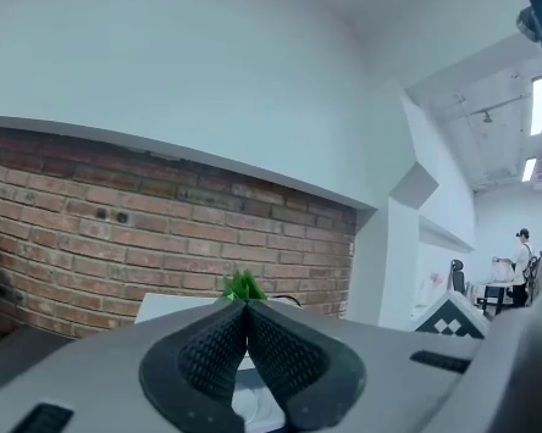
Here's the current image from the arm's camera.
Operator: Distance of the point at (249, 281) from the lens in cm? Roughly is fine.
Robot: 35
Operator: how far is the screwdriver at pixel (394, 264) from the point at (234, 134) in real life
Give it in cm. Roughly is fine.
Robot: Not in the image
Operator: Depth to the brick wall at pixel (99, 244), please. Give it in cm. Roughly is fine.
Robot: 42
